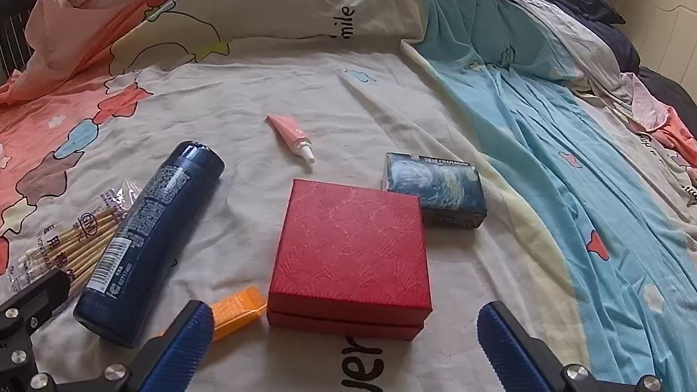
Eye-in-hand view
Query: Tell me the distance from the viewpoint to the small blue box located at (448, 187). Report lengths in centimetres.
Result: About 18.7 centimetres
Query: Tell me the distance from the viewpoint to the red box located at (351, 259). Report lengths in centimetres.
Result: About 13.3 centimetres
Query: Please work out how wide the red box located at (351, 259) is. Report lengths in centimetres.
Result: About 6.5 centimetres
